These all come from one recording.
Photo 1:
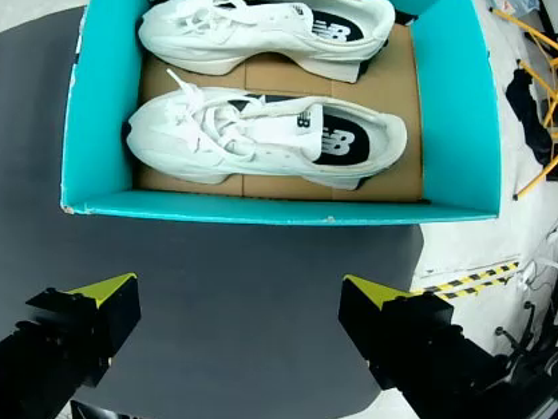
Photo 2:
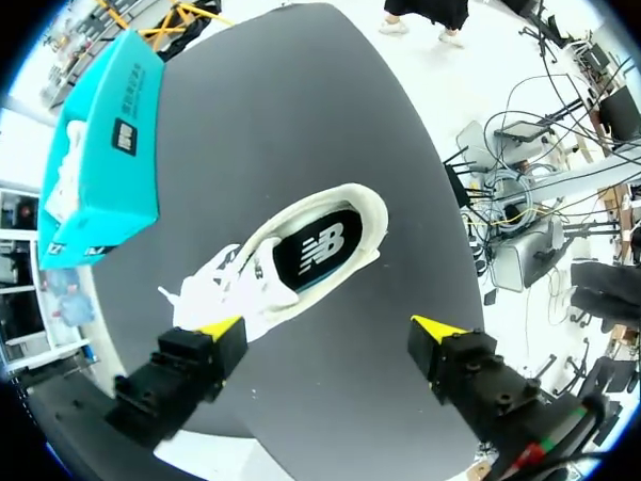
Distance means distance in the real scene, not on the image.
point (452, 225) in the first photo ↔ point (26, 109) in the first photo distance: 65 inches
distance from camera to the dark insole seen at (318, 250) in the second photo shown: 8 inches
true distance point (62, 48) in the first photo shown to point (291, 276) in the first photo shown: 19 inches
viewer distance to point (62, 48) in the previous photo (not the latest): 11 inches
